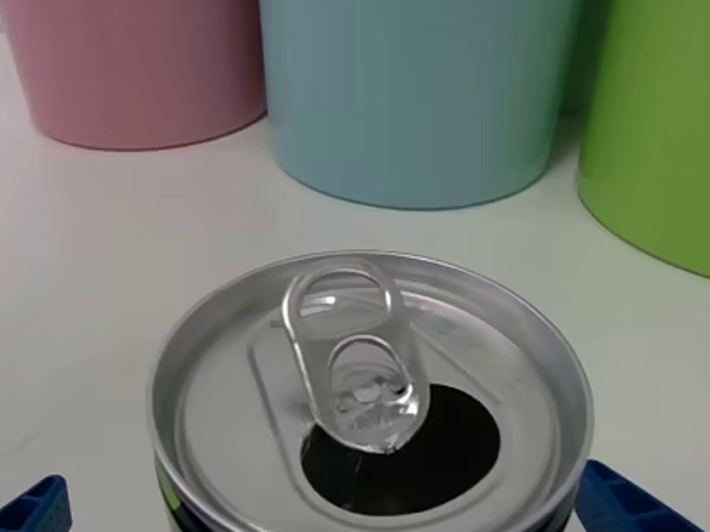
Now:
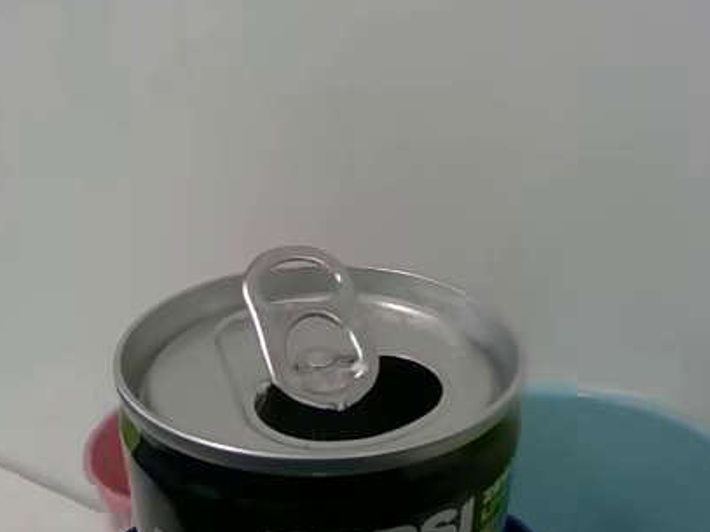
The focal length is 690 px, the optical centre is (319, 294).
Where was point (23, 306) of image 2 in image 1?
out of view
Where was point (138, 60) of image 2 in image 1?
out of view
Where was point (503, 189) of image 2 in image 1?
out of view
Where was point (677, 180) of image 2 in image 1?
out of view
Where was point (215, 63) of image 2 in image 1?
out of view
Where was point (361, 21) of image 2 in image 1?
out of view
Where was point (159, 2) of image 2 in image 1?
out of view
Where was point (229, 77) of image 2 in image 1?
out of view
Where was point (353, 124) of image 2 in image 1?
out of view
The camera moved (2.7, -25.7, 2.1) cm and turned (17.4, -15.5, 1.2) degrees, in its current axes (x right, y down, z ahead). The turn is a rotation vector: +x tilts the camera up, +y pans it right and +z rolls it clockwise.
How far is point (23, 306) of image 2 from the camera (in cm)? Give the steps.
In image 1: out of view, so can't triangulate
Depth by eye: about 63.8 cm
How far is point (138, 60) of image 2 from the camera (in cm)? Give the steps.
In image 1: out of view, so can't triangulate
Depth by eye: about 43.5 cm
